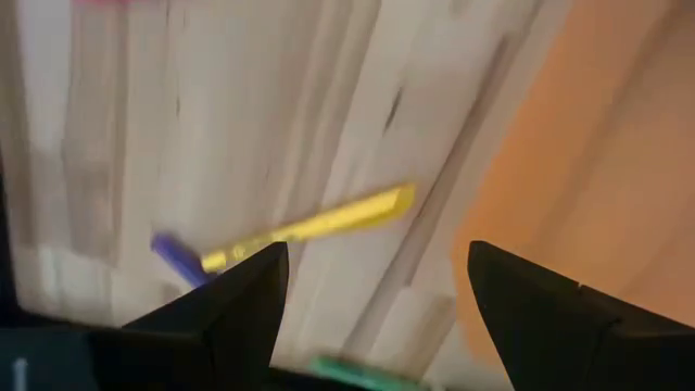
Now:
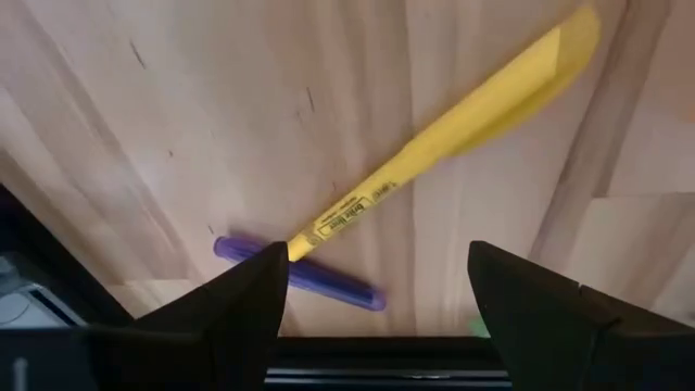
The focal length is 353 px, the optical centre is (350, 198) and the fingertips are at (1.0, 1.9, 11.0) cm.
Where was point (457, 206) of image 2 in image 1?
[327, 268]
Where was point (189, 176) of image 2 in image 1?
[162, 182]
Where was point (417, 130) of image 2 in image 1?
[322, 210]
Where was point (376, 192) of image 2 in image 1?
[284, 238]
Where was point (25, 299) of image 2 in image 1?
out of view
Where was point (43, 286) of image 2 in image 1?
out of view
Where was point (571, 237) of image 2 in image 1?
[386, 310]
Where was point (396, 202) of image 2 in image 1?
[293, 250]
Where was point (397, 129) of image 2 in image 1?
[311, 204]
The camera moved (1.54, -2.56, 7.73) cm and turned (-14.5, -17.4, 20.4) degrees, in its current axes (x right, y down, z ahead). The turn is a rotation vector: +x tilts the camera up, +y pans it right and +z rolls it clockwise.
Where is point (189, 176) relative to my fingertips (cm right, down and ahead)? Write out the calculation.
In image 1: (162, 182)
Lens distortion: small
With the camera's turn undone = (162, 182) rotated by (14.5, 17.4, -20.4) degrees = (270, 142)
Parallax in x = 270 − 189 = 81 px
Pixels from centre = 270 − 350 = -80 px
Depth = (focal length × move right − pixels from centre × move ahead) ÷ parallax = (353 × 1.54 − (-80) × 7.73) ÷ 81 = (543.62 − (-618.4)) ÷ 81 = 1162.02 ÷ 81 = 14.3 cm
Right of the camera = (x − centre x) × depth ÷ focal length = (189 − 350) × 14.3 ÷ 353 = -6.5 cm
Down from the camera = (y − centre y) × depth ÷ focal length = (176 − 198) × 14.3 ÷ 353 = -0.9 cm
From the fingertips = (right, down, depth) − fingertips = (-6.5, -0.9, 14.3) − (1.0, 1.9, 11.0) = (-7.5, -2.8, 3.3) cm
Between the fingers? no
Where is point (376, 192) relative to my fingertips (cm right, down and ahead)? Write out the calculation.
In image 1: (284, 238)
Lens distortion: small
With the camera's turn undone = (284, 238) rotated by (14.5, 17.4, -20.4) degrees = (393, 151)
Parallax in y = 151 − 192 = -41 px
Pixels from centre = 151 − 198 = -47 px
Depth = (focal length × move down − pixels from centre × move ahead) ÷ parallax = (353 × (-2.56) − (-47) × 7.73) ÷ (-41) = (-903.68 − (-363.31)) ÷ (-41) = -540.37 ÷ (-41) = 13.2 cm
Right of the camera = (x − centre x) × depth ÷ focal length = (376 − 350) × 13.2 ÷ 353 = 1.0 cm
Down from the camera = (y − centre y) × depth ÷ focal length = (192 − 198) × 13.2 ÷ 353 = -0.2 cm
From the fingertips = (right, down, depth) − fingertips = (1.0, -0.2, 13.2) − (1.0, 1.9, 11.0) = (0.0, -2.1, 2.2) cm
Between the fingers? no
